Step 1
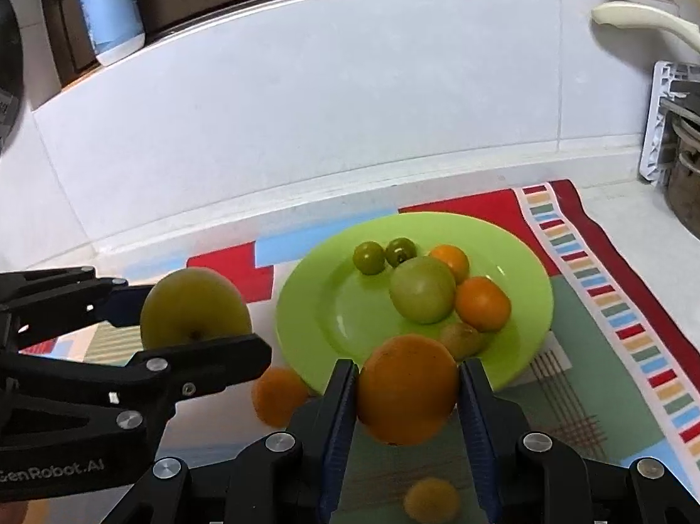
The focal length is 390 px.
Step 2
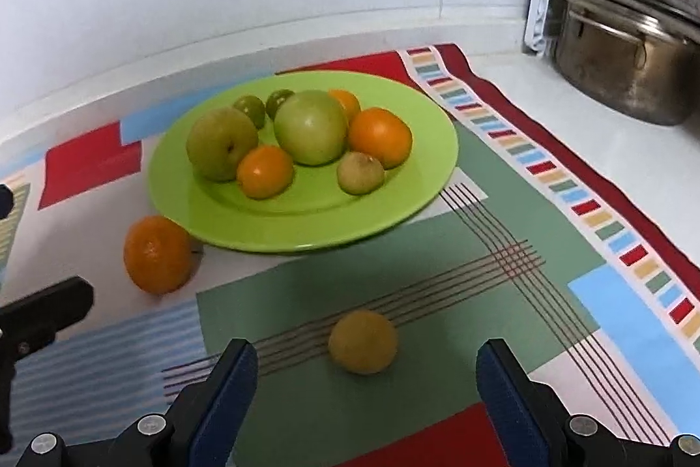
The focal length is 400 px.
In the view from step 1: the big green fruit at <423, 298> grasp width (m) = 0.05
